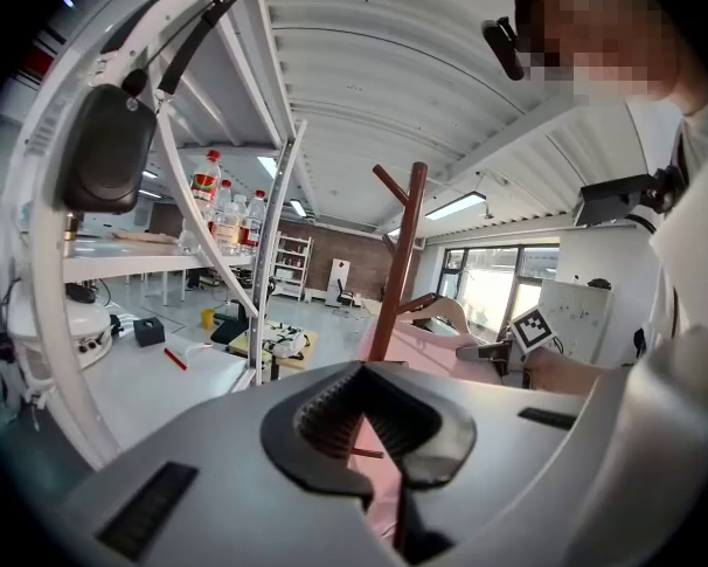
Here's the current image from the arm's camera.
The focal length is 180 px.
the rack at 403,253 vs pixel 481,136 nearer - The rack at 403,253.
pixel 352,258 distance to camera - 5.51 m.
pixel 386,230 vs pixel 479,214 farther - Pixel 386,230.
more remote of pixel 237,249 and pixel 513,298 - Pixel 513,298.
